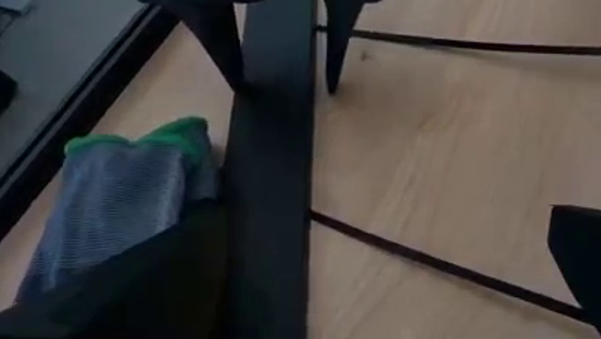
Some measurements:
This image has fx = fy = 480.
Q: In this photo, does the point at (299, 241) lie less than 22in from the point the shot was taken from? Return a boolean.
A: True
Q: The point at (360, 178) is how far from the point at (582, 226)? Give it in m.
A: The distance is about 0.165m.
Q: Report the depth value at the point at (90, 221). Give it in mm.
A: Roughly 239mm.
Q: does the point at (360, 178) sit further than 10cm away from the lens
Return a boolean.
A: True
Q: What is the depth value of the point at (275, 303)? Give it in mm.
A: Roughly 235mm.
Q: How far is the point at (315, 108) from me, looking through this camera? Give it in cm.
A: I'd estimate 28.8cm.
